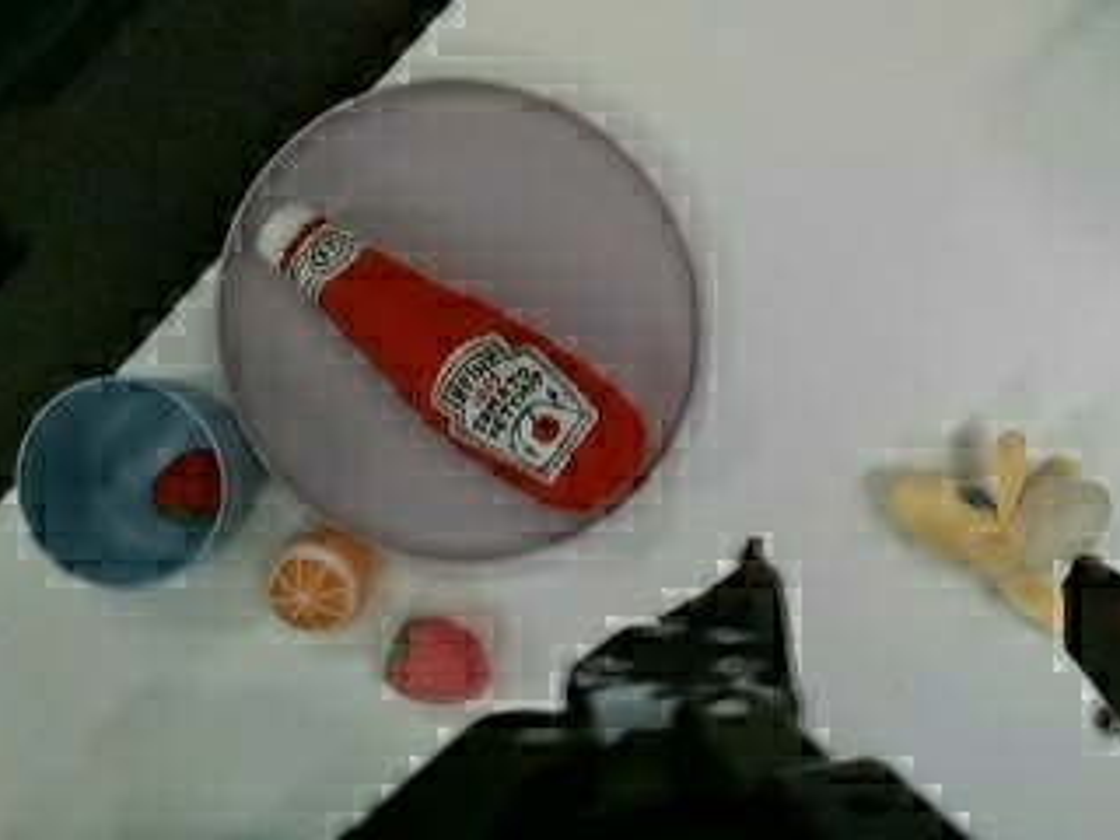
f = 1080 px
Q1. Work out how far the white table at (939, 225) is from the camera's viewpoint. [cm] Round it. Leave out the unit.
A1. 60

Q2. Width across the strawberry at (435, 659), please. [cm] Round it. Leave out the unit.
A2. 5

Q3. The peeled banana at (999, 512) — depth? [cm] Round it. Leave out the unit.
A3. 58

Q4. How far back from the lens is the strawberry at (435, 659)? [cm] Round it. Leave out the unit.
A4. 56

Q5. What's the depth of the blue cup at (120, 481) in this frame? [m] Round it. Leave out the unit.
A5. 0.58

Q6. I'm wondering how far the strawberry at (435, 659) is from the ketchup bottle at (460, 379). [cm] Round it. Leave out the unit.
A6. 15

